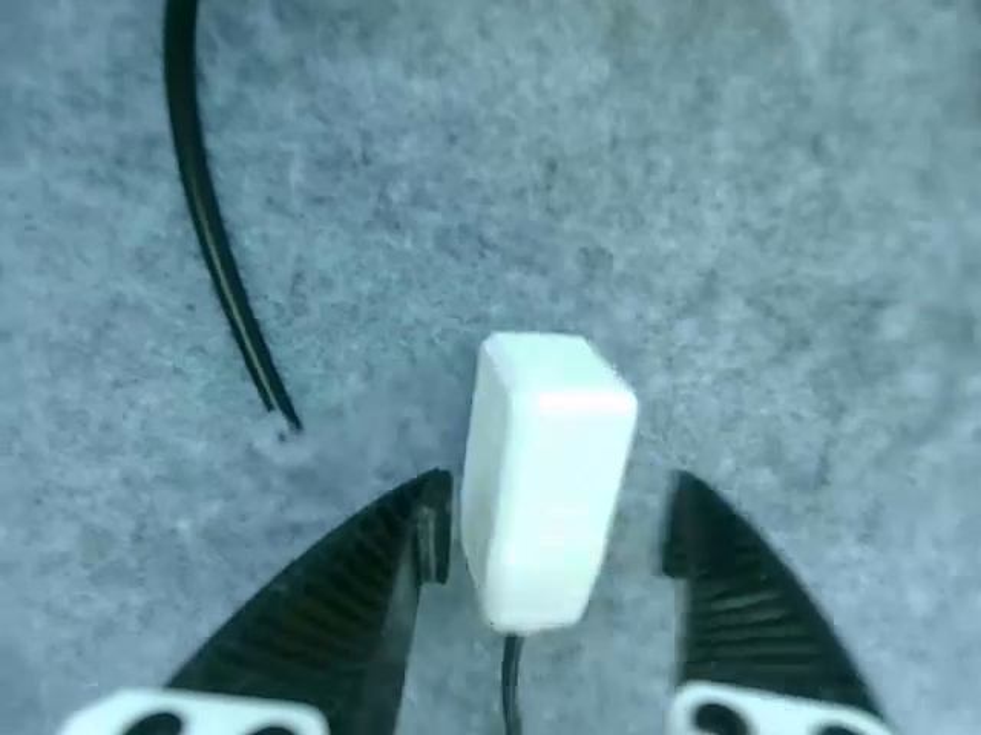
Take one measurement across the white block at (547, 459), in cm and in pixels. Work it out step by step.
Real size ≈ 5.7 cm
Edges: (525, 635), (564, 334)
Size in the image = √((564 − 525)² + (635 − 334)²) = 304 px
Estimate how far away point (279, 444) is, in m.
0.15
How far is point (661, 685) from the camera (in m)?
0.17
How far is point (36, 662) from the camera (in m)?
0.17
